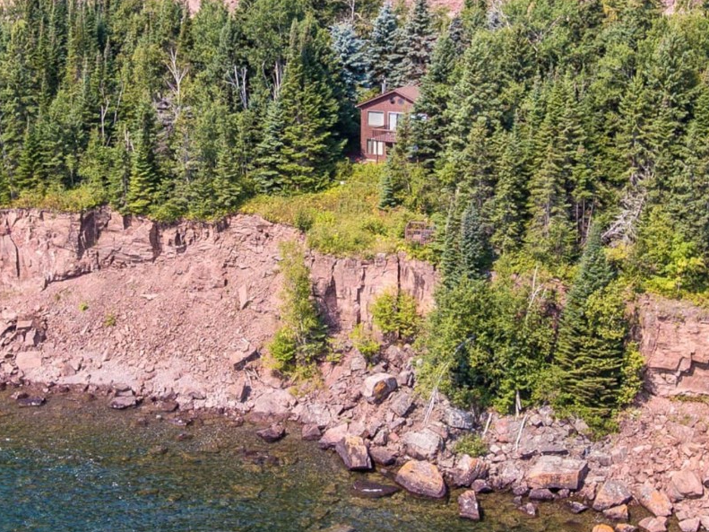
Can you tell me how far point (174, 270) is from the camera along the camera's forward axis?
2460 inches

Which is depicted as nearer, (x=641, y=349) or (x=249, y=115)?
(x=641, y=349)

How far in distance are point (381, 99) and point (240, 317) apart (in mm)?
21922

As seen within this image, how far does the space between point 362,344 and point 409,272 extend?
557cm

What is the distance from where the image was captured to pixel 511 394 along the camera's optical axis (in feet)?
162

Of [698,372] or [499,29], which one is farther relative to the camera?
[499,29]

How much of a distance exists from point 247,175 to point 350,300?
14366mm

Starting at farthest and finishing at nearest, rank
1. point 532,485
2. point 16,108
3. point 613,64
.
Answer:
point 16,108 > point 613,64 > point 532,485

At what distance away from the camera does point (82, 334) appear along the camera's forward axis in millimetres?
60445

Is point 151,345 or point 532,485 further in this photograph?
point 151,345

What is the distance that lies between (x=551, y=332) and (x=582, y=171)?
34.4 feet

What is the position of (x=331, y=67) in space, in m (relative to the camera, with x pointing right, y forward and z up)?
(-1.88, 69.76, 15.98)

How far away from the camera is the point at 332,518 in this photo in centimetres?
4315

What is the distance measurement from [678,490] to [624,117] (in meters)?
23.3

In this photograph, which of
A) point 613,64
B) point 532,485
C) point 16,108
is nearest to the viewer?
point 532,485

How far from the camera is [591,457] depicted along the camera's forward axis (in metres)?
47.1

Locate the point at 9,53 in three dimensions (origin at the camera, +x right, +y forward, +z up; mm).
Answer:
(-29908, 74963, 18412)

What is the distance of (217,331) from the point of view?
58.9 meters

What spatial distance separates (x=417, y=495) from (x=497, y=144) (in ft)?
75.5

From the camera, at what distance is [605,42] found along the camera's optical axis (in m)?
63.3

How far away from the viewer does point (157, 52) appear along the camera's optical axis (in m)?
74.1

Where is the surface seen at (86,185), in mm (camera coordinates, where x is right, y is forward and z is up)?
(-20515, 66201, 6176)

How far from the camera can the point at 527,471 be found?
153 feet
